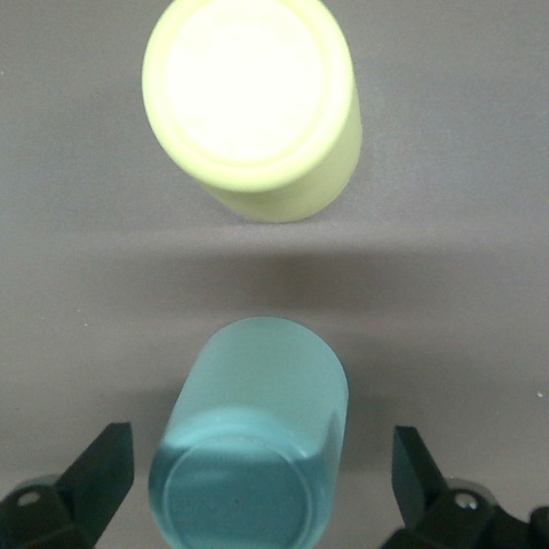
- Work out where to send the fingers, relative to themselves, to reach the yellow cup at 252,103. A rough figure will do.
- I'd say 0.00 m to the left, 0.11 m up and 0.04 m back.
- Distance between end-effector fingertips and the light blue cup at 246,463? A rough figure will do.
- 0.04 m in a straight line.
